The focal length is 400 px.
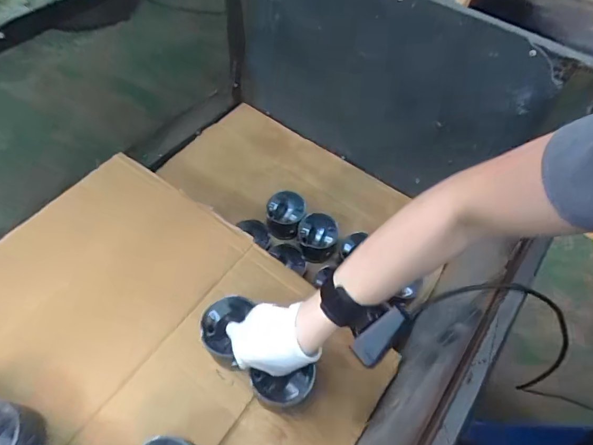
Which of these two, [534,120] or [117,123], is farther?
[117,123]

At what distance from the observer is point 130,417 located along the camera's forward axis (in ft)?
1.858

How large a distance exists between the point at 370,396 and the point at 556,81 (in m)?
0.587

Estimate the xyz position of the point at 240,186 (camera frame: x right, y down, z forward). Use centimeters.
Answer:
(-14.1, -9.1, 100.0)

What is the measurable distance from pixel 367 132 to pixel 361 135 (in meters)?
0.019

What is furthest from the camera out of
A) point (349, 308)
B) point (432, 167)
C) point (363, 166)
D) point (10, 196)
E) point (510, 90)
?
point (10, 196)

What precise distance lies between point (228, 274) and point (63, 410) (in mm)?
307

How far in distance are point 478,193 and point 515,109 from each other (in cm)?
46.0

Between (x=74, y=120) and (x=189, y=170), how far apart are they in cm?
61.5

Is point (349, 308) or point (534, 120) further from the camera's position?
point (534, 120)

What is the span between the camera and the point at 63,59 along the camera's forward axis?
1.420 metres

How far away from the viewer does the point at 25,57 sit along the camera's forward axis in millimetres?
1310

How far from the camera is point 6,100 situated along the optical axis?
51.92 inches

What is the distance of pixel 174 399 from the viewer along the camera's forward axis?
587 millimetres

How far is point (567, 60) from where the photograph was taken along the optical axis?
639mm

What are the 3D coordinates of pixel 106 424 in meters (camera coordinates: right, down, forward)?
(-0.268, 0.284, 0.558)

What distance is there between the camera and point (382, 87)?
2.848 ft

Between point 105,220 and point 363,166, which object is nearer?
point 105,220

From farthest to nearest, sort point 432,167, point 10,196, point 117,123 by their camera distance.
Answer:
point 117,123 > point 10,196 > point 432,167

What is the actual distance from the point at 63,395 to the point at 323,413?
0.387 metres

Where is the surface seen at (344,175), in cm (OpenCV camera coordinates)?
(12.4, -12.3, 103.9)

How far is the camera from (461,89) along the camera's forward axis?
0.778m

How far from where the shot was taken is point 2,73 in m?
1.290
